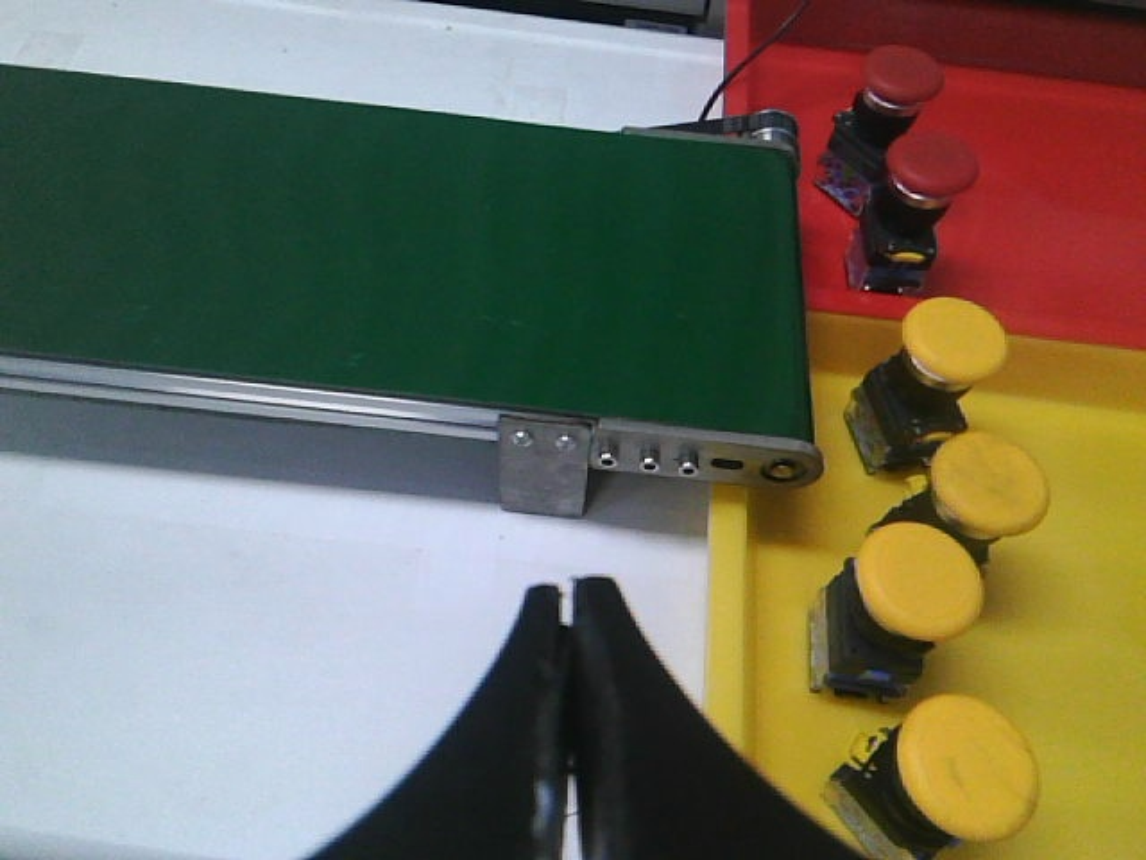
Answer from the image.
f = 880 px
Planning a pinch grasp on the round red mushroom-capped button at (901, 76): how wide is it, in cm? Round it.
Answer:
Looks like 4 cm.
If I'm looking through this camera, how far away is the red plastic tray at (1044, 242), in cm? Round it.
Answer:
It's about 46 cm away.
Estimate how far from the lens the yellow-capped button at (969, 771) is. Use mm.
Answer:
240 mm from the camera.
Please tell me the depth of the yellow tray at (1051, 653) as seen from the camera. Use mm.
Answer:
I'd say 340 mm.
